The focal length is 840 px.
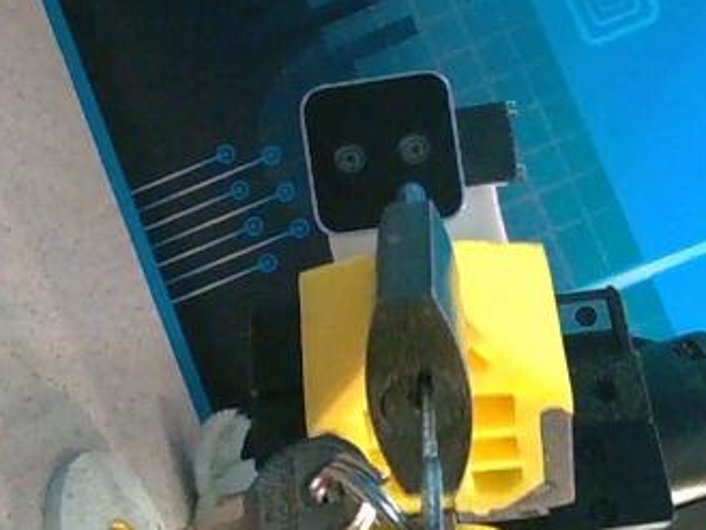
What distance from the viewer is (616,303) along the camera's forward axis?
0.223 m

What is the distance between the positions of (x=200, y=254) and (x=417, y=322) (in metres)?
0.711

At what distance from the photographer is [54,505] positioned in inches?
17.42

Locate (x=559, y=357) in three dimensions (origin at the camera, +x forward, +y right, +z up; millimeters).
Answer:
(152, 38, -17)

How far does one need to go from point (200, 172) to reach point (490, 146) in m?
0.591

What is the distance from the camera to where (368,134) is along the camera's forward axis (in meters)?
0.231

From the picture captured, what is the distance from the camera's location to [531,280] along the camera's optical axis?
0.157 metres

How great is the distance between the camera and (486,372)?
0.472 feet

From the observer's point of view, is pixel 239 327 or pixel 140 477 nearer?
pixel 140 477

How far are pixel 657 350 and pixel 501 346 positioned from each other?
0.542ft

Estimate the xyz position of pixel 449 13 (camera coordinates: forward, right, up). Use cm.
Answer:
(77.5, 9.1, 23.4)

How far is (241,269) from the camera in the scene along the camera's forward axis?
78.5cm

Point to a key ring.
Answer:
(370,490)

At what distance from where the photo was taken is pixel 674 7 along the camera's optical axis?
743 mm

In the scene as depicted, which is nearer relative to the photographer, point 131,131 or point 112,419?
point 112,419

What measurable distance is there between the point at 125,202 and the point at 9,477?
39.8 centimetres

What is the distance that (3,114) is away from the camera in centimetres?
58.9

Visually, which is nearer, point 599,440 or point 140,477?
point 599,440
